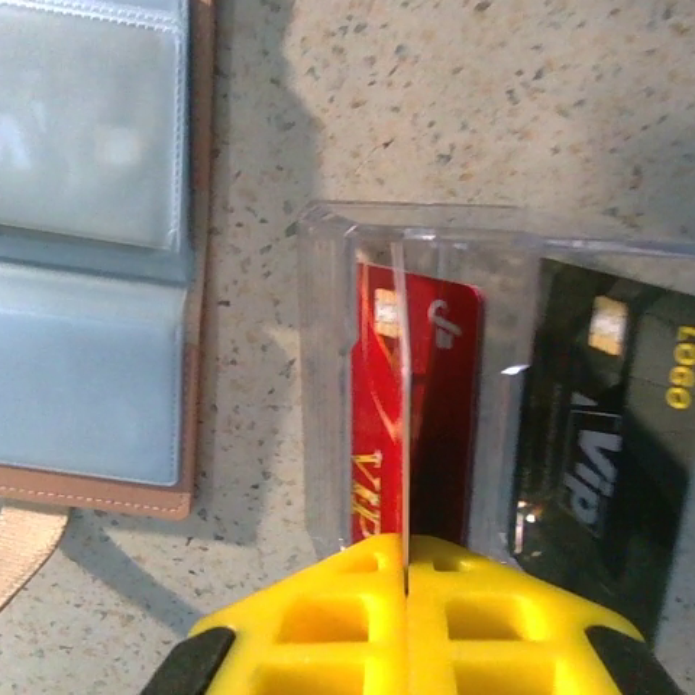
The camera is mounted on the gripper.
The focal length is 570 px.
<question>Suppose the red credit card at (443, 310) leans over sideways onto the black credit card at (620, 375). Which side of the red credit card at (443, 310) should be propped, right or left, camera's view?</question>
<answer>Right.</answer>
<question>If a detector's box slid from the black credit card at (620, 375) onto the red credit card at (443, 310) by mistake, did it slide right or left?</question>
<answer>Left.</answer>
